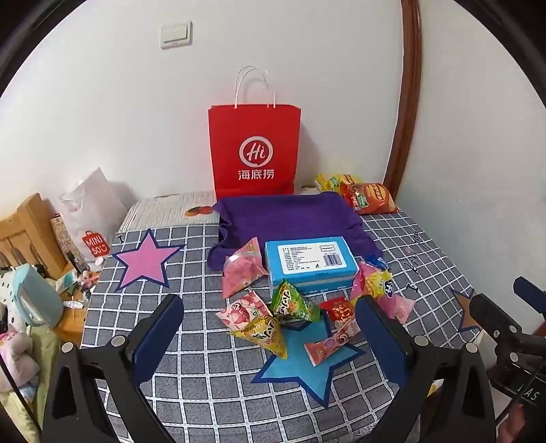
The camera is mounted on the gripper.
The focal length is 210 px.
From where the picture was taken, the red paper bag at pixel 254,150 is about 49 cm away.
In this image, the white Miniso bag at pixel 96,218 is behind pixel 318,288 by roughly 10 cm.
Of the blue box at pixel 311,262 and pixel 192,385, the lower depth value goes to pixel 192,385.
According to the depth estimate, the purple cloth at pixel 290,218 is 53 cm from the camera.
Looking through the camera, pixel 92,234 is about 47 cm away.
